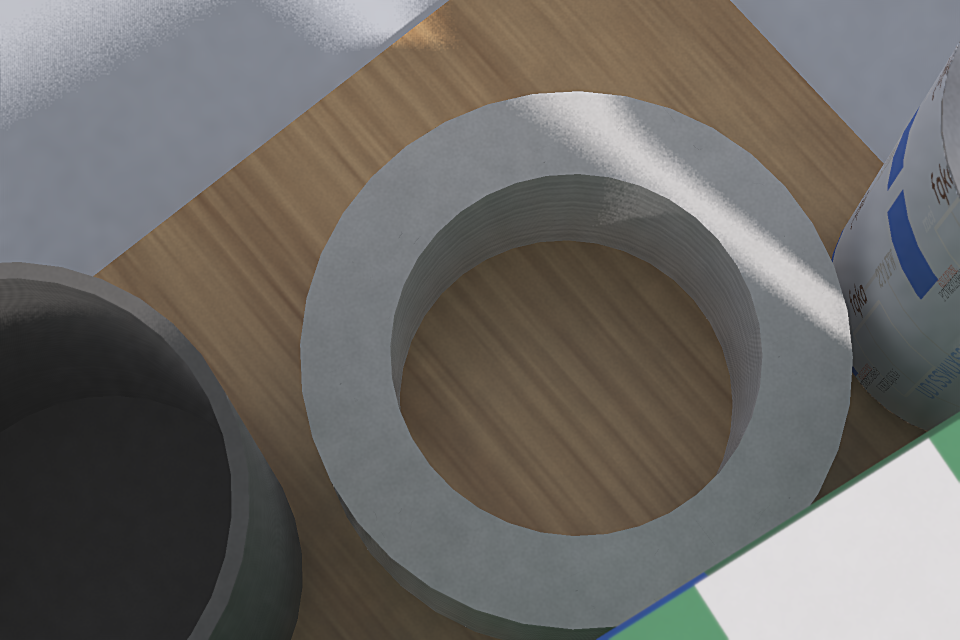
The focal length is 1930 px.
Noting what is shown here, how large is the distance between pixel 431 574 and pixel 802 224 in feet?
0.346

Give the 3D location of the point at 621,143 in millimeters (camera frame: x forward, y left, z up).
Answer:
(405, -30, 37)

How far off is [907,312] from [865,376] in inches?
1.97

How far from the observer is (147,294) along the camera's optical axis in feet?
1.464

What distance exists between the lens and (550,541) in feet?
1.259

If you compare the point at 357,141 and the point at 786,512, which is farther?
the point at 357,141

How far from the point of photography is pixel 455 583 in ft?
1.252

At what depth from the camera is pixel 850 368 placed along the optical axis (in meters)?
0.393

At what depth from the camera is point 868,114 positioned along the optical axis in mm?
460

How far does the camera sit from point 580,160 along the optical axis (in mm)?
404

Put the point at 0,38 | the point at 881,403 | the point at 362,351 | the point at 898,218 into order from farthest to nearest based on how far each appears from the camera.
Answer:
the point at 0,38 → the point at 881,403 → the point at 362,351 → the point at 898,218

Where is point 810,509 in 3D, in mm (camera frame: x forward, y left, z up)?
(240, -41, -24)

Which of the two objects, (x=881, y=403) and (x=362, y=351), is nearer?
(x=362, y=351)

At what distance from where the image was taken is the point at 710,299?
1.418 feet

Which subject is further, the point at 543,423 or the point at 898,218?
the point at 543,423

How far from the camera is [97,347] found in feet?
1.275

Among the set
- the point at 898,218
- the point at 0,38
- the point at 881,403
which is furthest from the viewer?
the point at 0,38

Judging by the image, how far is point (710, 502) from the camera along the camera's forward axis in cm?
38.6

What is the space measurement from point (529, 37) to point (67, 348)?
0.140m

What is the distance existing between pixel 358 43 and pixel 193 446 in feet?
0.348

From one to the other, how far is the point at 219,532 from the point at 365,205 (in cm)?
8.3

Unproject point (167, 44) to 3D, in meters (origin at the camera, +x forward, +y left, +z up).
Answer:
(0.465, 0.075, 0.066)

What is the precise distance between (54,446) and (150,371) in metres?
0.047
